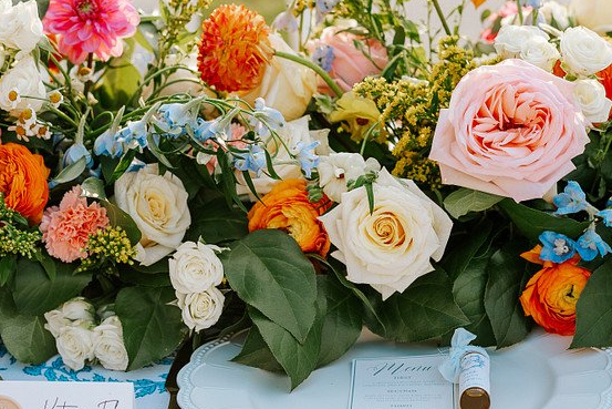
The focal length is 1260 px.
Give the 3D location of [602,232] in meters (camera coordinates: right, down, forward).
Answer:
(0.30, 0.03, 1.27)

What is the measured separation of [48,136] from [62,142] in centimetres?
2

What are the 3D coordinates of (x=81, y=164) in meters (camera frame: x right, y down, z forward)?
(-0.23, -0.04, 1.31)

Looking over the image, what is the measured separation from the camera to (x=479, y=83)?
121cm

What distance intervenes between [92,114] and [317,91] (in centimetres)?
25

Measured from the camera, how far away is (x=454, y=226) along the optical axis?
135 centimetres

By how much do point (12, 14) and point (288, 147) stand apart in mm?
318

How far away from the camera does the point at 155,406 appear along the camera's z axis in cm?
125

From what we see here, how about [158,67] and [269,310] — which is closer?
[269,310]

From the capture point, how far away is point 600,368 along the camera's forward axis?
1.22 metres

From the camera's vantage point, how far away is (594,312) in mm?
1241

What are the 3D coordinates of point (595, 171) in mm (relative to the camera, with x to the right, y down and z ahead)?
(307, -35, 1321)

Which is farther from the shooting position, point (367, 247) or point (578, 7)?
point (578, 7)

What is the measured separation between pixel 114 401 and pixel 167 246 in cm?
19

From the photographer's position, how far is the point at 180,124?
1233 mm

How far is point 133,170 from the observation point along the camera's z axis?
1332 millimetres

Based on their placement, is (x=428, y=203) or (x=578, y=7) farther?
(x=578, y=7)

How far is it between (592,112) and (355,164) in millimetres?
243

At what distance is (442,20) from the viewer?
4.52 ft

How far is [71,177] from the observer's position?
1.29 metres

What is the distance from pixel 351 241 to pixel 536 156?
20 centimetres
